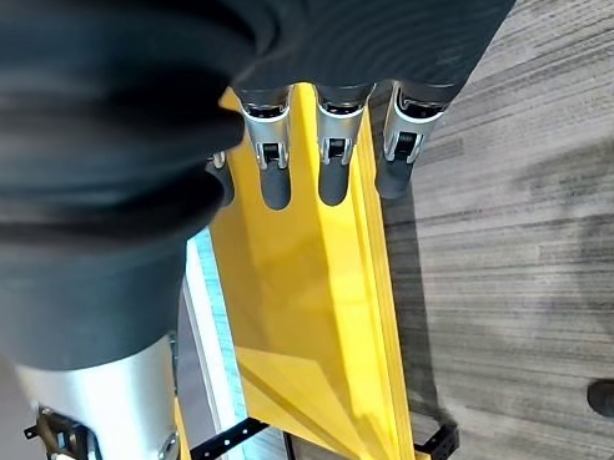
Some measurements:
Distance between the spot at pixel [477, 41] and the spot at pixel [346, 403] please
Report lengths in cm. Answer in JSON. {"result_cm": 62.8}
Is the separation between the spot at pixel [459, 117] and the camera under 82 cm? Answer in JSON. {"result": true}
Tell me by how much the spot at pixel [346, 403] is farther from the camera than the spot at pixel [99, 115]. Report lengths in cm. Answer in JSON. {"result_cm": 57.7}
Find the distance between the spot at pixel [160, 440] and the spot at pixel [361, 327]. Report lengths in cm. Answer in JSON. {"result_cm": 51.6}
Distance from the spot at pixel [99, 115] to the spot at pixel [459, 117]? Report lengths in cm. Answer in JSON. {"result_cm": 66.5}
